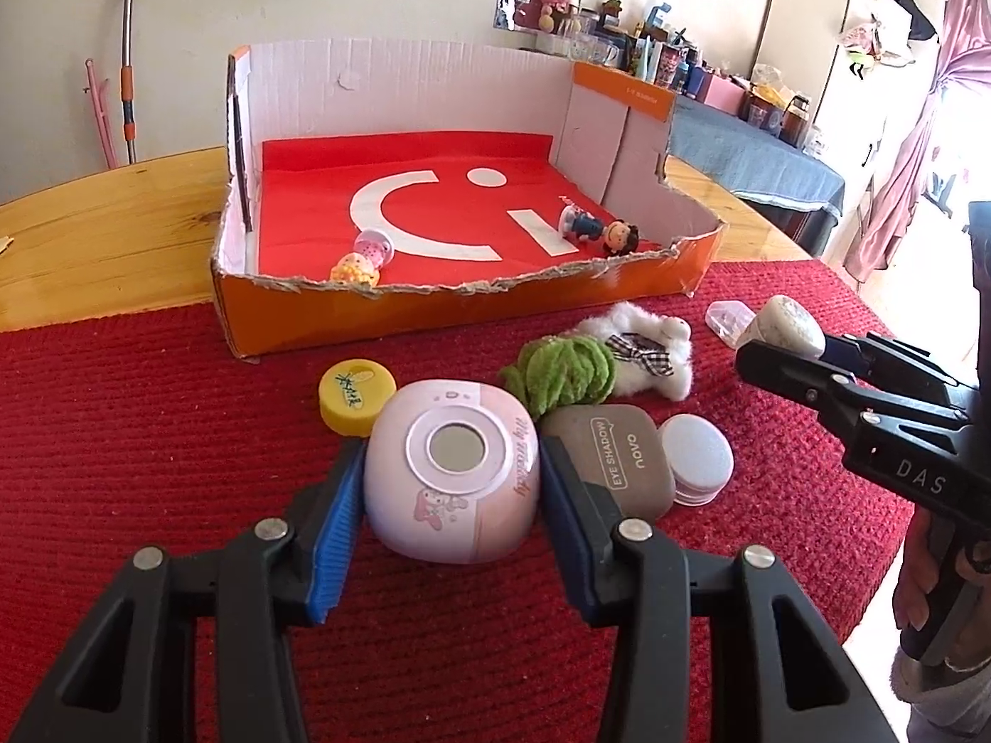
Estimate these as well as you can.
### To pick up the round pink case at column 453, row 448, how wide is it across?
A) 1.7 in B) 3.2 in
A

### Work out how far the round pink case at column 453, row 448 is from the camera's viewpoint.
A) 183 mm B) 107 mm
B

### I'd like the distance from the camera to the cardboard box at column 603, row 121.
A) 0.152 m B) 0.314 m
B

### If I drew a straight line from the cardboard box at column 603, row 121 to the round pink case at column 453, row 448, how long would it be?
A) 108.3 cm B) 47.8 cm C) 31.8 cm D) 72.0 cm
C

